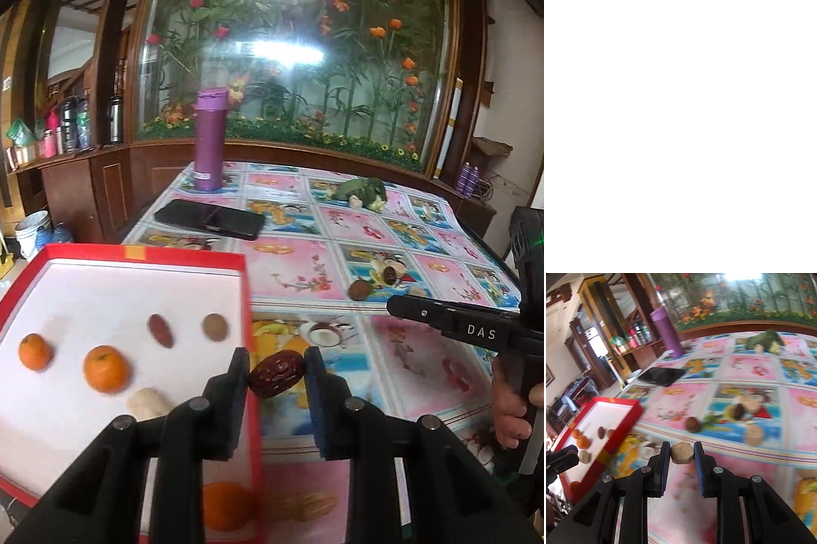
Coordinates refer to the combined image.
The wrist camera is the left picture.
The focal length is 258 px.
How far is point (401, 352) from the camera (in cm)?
23.5
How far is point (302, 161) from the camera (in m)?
1.235
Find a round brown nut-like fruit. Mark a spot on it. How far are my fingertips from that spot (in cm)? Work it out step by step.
Where the fingertips would meet: at (274, 355), depth ≈ 13.1 cm
Round brown nut-like fruit: at (214, 327), depth ≈ 20.7 cm
Forward = object depth - fingertip depth = 20.7 - 13.1 = 7.6 cm
Right of the fingertips ≈ -5.0 cm
Down from the fingertips ≈ -0.3 cm
Distance = sqrt(forward^2 + right^2 + down^2) = sqrt(7.6^2 + (-5.0)^2 + (-0.3)^2) = 9.1 cm
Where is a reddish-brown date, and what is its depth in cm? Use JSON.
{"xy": [161, 331], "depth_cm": 19.4}
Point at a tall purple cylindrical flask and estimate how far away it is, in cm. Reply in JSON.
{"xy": [210, 140], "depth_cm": 43.7}
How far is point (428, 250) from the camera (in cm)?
43.0
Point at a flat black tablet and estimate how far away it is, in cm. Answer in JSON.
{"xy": [210, 218], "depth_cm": 37.5}
